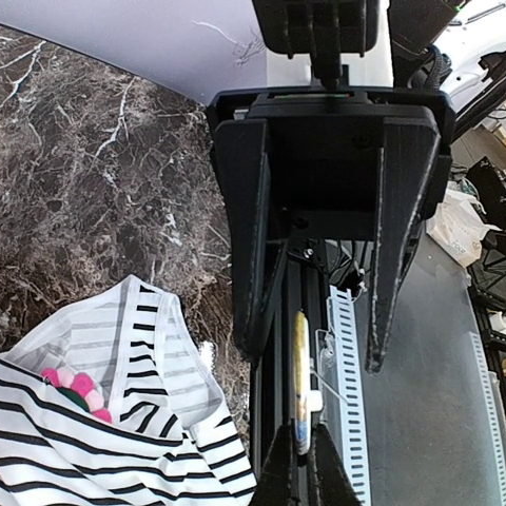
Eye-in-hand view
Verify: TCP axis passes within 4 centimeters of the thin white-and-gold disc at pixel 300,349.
yes
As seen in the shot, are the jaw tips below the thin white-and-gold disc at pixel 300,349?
yes
